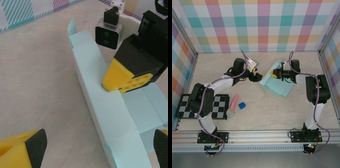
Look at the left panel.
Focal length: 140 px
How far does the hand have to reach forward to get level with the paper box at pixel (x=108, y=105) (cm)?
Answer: About 7.2 centimetres.
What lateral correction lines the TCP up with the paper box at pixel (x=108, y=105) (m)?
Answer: 0.011 metres to the right.
